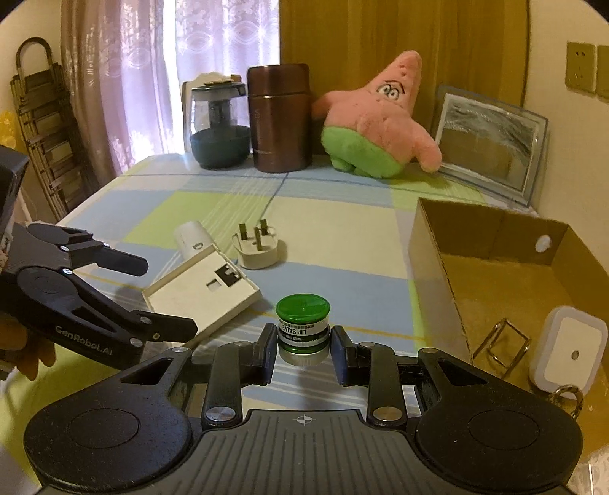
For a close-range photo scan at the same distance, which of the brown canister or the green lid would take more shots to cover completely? the brown canister
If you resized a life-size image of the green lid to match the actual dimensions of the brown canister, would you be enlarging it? yes
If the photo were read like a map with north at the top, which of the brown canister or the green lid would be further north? the brown canister
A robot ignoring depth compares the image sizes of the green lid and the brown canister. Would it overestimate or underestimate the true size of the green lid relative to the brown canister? overestimate
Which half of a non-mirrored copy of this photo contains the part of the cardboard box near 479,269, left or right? right
